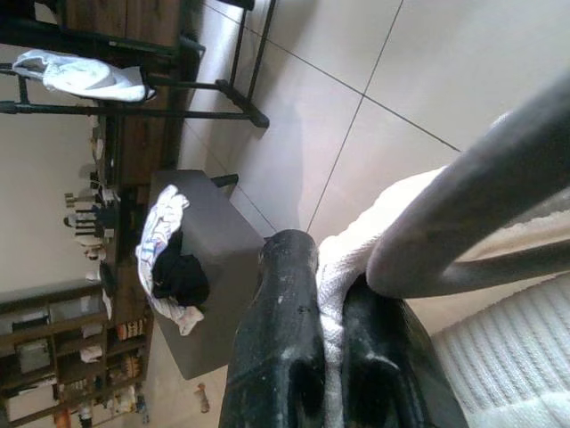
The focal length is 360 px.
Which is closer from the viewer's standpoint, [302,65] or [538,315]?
[538,315]

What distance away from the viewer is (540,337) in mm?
74

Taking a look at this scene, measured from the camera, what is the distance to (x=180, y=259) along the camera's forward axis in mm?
931

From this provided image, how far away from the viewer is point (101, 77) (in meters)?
0.816

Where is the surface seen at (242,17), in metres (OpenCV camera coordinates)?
(-0.135, -0.632, 1.146)

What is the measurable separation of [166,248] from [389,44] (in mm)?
738

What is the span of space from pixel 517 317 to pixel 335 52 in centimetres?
91.5

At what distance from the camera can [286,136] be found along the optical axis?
1.065 meters

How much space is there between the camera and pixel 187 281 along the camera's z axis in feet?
2.969

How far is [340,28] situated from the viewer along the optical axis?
86.5 centimetres

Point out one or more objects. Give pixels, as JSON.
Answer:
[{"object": "grey hanger bar", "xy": [464, 215]}]

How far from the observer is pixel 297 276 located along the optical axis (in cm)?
6.7

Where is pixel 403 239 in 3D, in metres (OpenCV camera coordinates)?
(0.024, 0.005, 0.071)

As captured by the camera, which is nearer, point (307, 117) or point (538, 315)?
point (538, 315)

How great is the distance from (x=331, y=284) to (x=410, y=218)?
21 millimetres

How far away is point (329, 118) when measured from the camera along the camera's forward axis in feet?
3.032

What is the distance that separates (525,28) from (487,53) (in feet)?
0.210

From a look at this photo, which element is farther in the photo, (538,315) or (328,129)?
(328,129)
